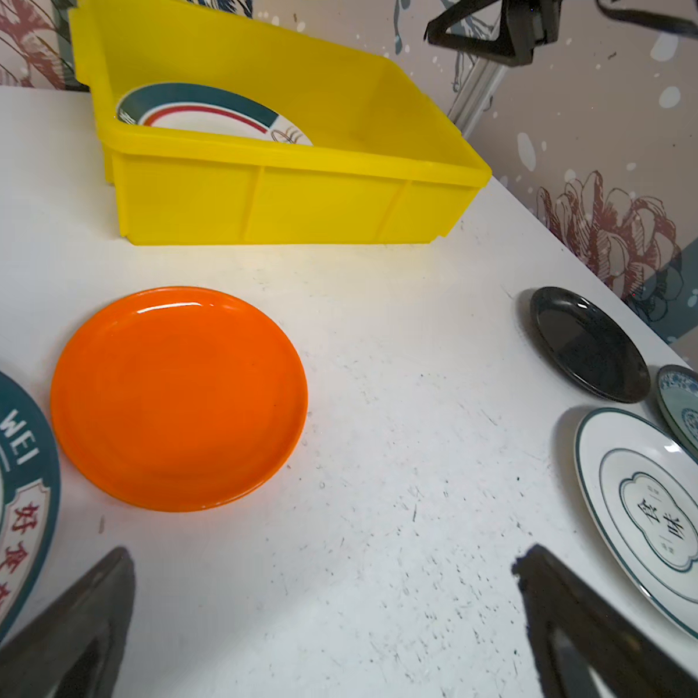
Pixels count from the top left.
to point at the bright yellow rectangular plastic bin at pixel (388, 180) how must the gripper move in left right and up down
1) 2.3 inches to the right, then 1.9 inches down 2) 2.3 inches to the left, then 1.9 inches up 3) 2.3 inches to the left, then 1.9 inches down 4) 2.3 inches to the right, then 1.9 inches up
Answer:
4)
how much left or right till im lined up with the orange plate at pixel (178, 401)
1) 3.7 inches to the left 2) 3.7 inches to the right
Answer:
1)
What's the z-distance of the orange plate at pixel (178, 401) from the camera?
1) 4.8 inches 2) 9.9 inches
Answer:
2)
